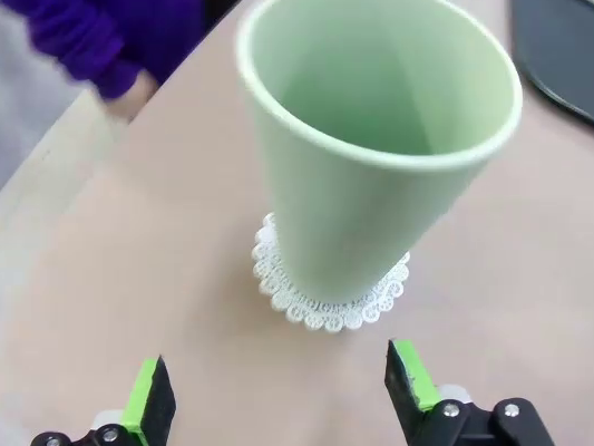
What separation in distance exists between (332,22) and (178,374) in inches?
7.67

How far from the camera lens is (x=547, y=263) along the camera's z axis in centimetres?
25.5

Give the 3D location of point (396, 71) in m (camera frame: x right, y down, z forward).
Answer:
(0.042, -0.063, 0.159)

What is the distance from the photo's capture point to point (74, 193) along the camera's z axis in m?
1.236

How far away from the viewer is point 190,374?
21.3 centimetres

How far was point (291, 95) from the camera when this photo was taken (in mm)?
160

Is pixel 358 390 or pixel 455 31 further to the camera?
pixel 358 390

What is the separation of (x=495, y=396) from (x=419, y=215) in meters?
0.168

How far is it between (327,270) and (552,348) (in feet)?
0.595

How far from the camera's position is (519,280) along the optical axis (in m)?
0.249

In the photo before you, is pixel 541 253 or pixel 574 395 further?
pixel 541 253

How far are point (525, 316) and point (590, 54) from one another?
1.291 feet

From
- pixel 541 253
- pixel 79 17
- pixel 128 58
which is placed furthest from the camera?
pixel 128 58

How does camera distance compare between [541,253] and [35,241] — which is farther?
[35,241]

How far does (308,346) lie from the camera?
0.225 metres

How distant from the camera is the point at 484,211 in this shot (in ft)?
0.894

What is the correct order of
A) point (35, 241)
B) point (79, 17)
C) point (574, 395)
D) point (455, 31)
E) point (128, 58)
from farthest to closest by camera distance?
1. point (35, 241)
2. point (128, 58)
3. point (79, 17)
4. point (574, 395)
5. point (455, 31)

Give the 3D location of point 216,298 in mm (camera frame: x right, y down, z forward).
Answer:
(-48, 45, 235)

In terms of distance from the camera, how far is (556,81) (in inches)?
13.74

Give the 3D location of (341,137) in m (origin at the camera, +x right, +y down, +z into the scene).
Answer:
(0.022, -0.042, 0.195)

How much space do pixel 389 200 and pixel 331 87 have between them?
0.272 feet

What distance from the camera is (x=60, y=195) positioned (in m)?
1.235

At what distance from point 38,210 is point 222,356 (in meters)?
1.308
